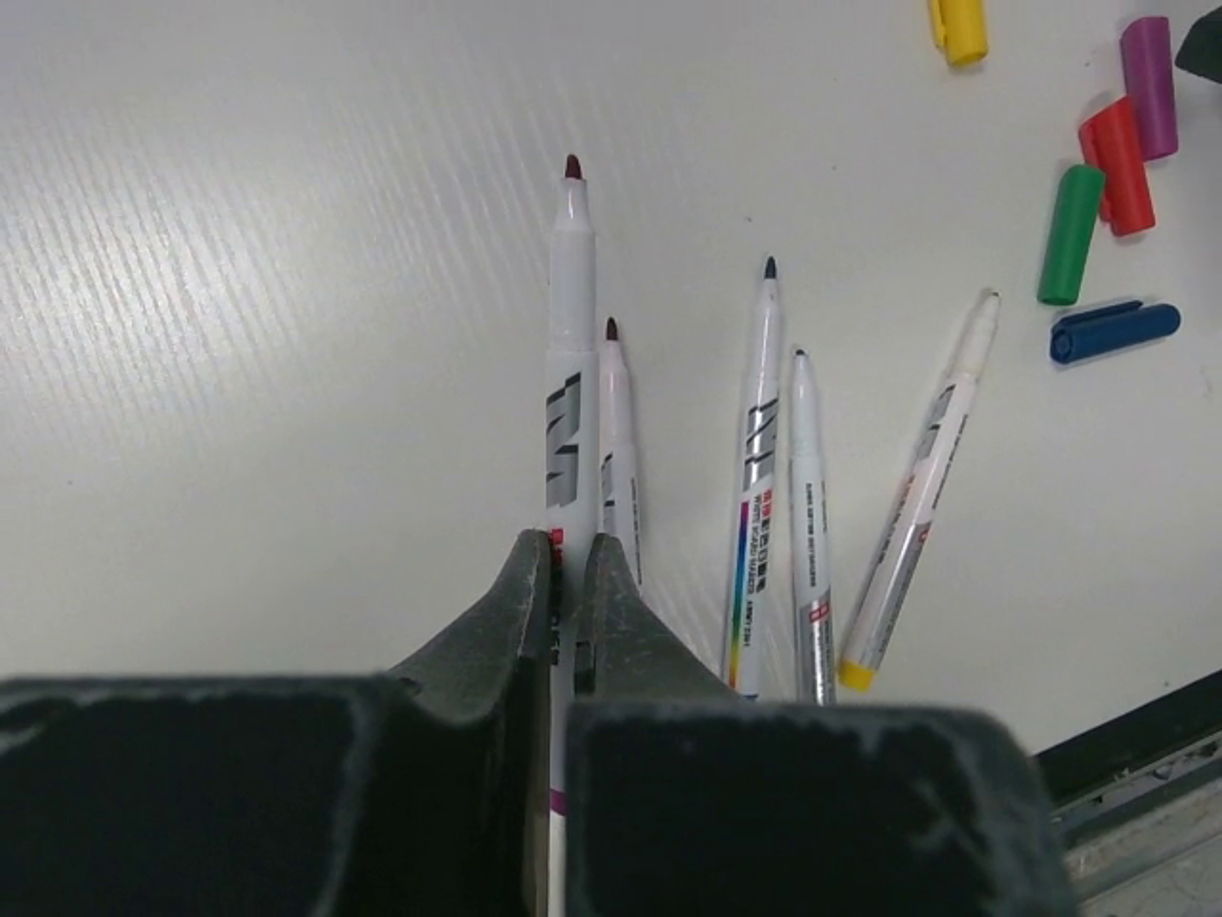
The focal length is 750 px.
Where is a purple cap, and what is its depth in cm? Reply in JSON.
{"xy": [1148, 39], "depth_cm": 23.1}
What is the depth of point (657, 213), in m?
0.215
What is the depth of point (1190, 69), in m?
0.218
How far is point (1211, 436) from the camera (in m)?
0.251
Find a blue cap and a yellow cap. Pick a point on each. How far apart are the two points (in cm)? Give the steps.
Blue cap: pixel (1083, 335), depth ≈ 23.3 cm
Yellow cap: pixel (961, 37), depth ≈ 22.2 cm
Offset in the image plane ≈ 9.8 cm
Depth offset = 23.3 - 22.2 = 1.1 cm
Total distance = √(offset in the image plane² + depth offset²) = √(9.8² + 1.1²) = 9.9 cm
